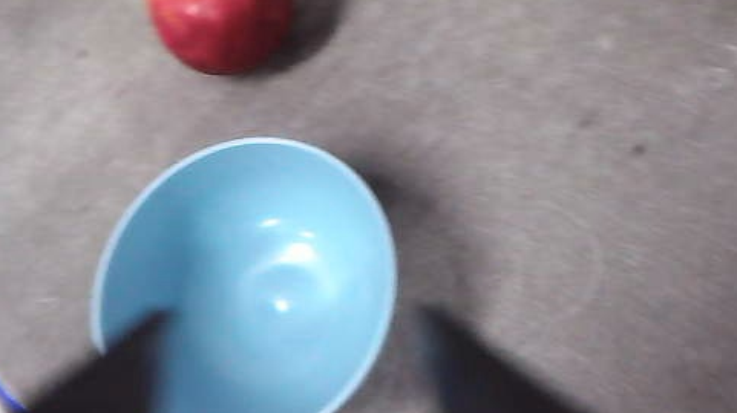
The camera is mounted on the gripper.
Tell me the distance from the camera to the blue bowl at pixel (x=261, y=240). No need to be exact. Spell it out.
Thirty-one centimetres.
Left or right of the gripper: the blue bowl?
Left.
